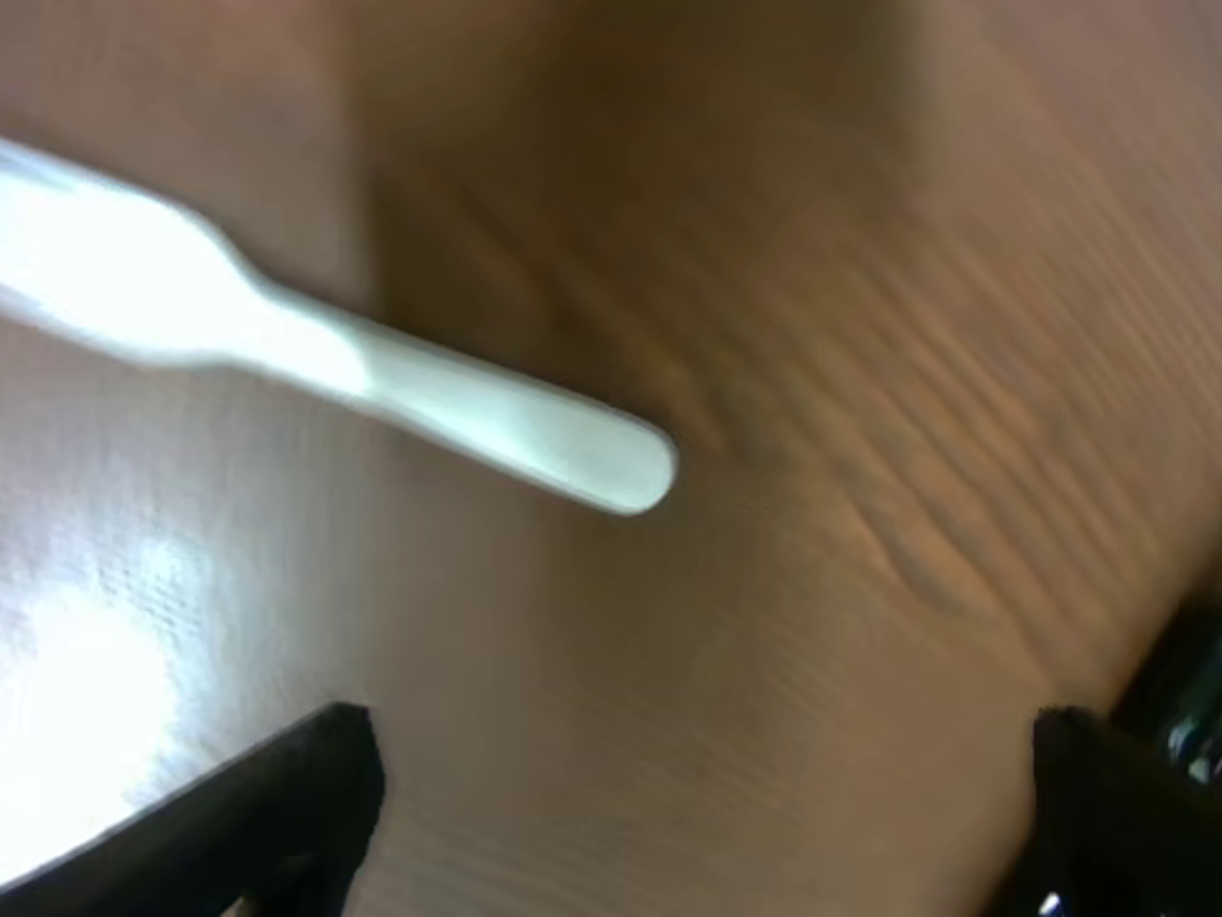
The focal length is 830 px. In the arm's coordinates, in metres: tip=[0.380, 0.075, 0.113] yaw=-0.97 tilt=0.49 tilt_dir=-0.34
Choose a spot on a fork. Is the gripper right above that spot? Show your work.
Fork: at (19, 230)
Where the gripper would land: (494, 516)
Gap right in the image ≈ -0.088 m
Gap up in the image ≈ 0.065 m
Image right, in the arm's axes = (cos(yaw), sin(yaw)) = (cos(-0.97), sin(-0.97)) = (0.565, -0.825)
Image up, in the arm's axes = (-sin(yaw), cos(yaw)) = (0.825, 0.565)
Move = gap right * image right + gap up * image up = -0.088 * (0.565, -0.825) + 0.065 * (0.825, 0.565) = (0.004, 0.109) m
New position = tip + move = (0.380, 0.075) + (0.004, 0.109) = (0.384, 0.184) m
Distance to move = sqrt(0.004^2 + 0.109^2) = 0.109 m
Lined up (within 0.02 m)? 0.109 >= 0.02, so no
